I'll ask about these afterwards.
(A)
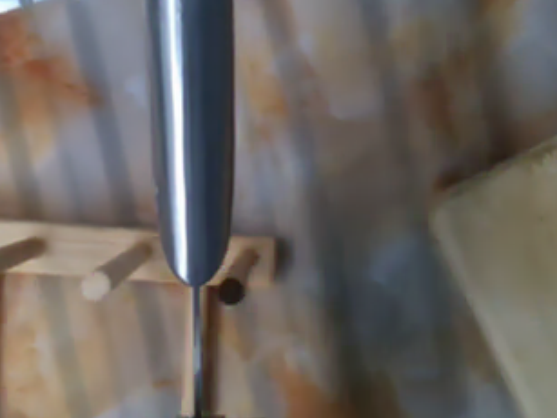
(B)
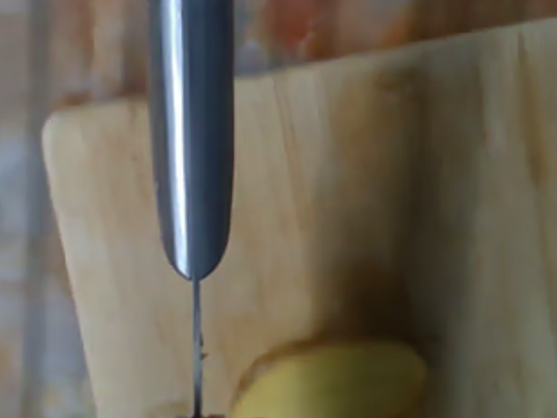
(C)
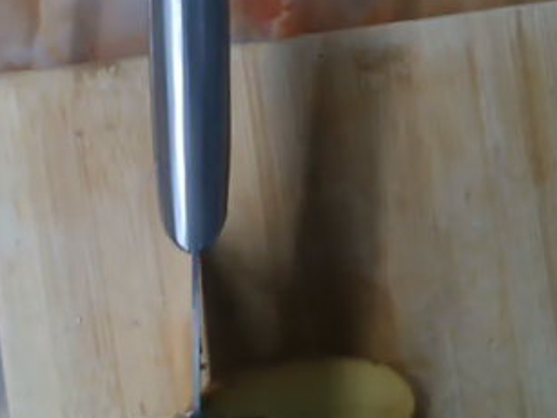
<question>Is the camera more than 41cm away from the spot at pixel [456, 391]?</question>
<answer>no</answer>
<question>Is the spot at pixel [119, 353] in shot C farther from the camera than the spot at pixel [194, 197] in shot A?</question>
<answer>yes</answer>
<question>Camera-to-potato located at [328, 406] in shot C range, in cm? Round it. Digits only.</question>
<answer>29</answer>
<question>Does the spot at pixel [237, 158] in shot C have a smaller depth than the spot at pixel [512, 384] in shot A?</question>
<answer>yes</answer>
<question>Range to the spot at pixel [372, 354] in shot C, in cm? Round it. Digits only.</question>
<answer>29</answer>
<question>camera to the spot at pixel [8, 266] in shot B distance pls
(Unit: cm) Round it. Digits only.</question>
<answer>35</answer>
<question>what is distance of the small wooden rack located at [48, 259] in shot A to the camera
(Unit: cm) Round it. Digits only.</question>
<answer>34</answer>
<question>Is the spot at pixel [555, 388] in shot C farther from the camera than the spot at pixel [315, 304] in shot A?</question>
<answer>no</answer>
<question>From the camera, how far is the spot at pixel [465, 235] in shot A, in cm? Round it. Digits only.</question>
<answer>33</answer>
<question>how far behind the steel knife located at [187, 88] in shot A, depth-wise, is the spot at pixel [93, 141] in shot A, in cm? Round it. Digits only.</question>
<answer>20</answer>
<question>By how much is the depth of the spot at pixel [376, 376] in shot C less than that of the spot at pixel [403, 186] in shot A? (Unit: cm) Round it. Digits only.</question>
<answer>5</answer>
